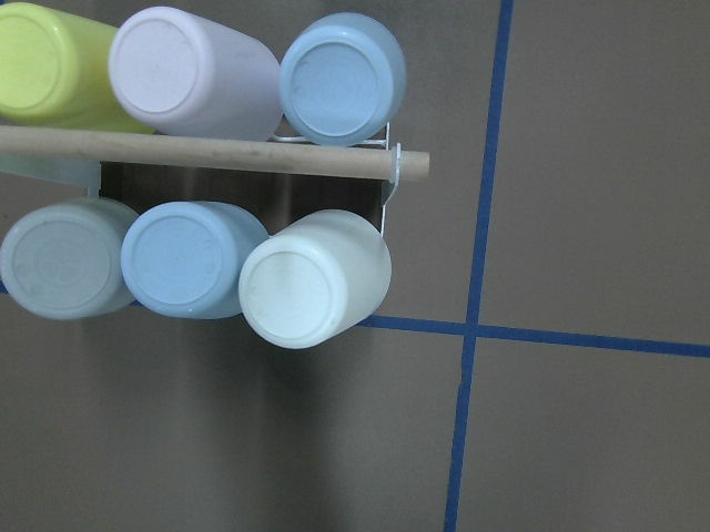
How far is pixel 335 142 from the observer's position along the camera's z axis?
259mm

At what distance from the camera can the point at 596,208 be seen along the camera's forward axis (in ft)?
1.344

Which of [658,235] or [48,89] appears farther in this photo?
[658,235]

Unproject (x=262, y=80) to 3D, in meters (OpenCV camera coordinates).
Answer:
(-0.053, -0.104, 0.289)

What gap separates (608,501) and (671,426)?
0.081 meters

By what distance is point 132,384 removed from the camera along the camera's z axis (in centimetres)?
41.5

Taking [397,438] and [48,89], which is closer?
[48,89]

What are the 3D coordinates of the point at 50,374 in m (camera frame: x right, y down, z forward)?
(-0.247, 0.089, 0.414)

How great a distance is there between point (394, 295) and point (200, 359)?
6.49 inches

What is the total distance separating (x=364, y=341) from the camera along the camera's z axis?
414 mm

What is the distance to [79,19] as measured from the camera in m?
0.261

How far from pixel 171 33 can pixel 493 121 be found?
10.02 inches

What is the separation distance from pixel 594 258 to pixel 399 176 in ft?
0.814

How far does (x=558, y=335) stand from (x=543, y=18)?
0.252 meters

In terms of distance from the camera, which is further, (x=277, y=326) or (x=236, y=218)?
(x=236, y=218)

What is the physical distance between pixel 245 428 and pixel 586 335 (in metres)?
0.285

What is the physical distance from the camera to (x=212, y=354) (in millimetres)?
414

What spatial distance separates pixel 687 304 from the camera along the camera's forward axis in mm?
413

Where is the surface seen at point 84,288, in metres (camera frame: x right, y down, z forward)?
(-0.135, 0.012, 0.254)

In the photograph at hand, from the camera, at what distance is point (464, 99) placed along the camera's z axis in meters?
0.406

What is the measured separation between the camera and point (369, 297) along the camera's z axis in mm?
284
